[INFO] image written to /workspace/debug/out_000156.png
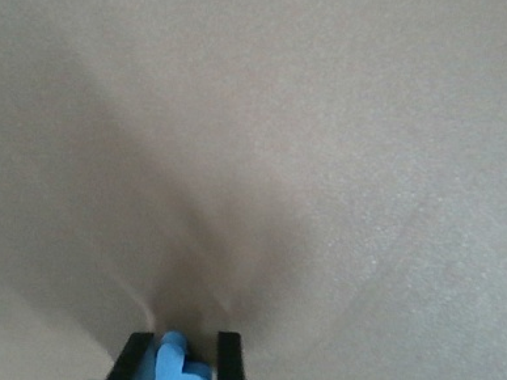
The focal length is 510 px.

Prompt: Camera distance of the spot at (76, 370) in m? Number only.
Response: 0.162

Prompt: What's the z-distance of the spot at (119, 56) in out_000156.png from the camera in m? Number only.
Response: 0.139

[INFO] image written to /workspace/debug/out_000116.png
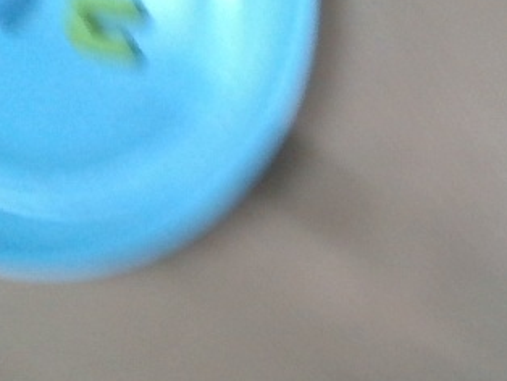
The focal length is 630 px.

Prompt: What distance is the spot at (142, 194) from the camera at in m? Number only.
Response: 0.237

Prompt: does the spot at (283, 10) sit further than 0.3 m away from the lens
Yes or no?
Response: no

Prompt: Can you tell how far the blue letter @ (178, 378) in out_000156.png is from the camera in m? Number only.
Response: 0.154

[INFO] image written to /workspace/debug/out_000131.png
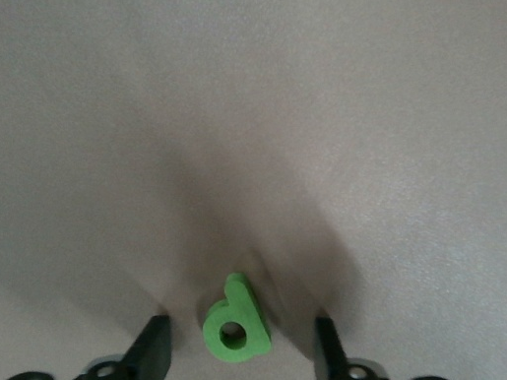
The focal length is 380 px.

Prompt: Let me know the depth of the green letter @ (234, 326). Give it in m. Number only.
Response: 0.146

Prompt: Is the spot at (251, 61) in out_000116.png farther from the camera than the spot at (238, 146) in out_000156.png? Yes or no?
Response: yes

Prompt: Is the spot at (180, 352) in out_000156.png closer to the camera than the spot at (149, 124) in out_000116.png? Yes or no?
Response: yes

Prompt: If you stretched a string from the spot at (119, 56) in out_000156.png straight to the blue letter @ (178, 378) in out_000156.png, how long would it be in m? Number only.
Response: 0.097

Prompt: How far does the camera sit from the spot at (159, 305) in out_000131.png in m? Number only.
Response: 0.150

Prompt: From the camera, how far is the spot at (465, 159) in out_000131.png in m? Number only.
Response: 0.134

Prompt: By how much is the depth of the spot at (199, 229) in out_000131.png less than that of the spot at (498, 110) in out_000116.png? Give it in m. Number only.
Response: 0.074

